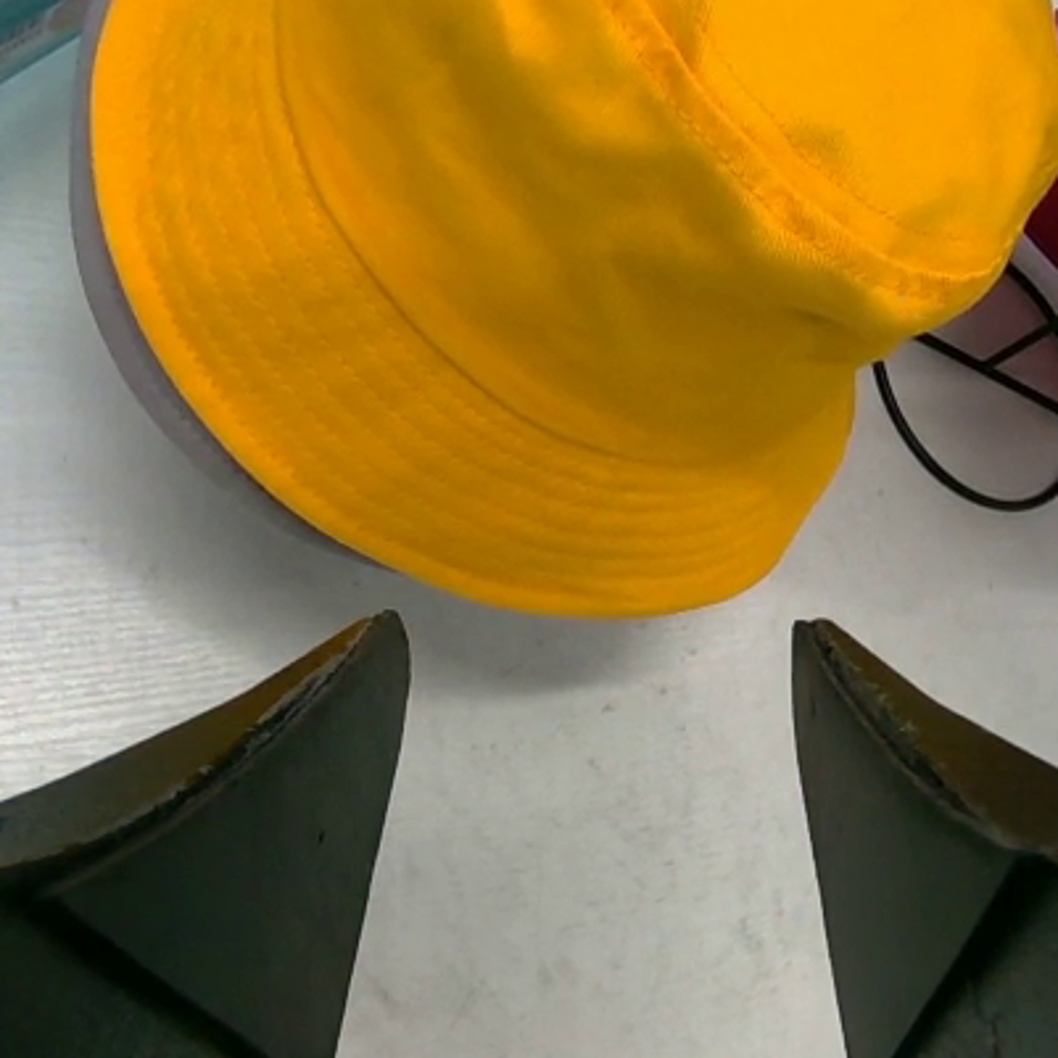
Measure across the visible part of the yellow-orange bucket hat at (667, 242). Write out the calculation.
Real size ≈ 18.4 cm
Edges: (106, 242), (1014, 242)
Size in pixels = 1014 - 106 = 908 px
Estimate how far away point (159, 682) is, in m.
0.309
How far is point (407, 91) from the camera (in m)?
0.185
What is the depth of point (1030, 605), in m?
0.493
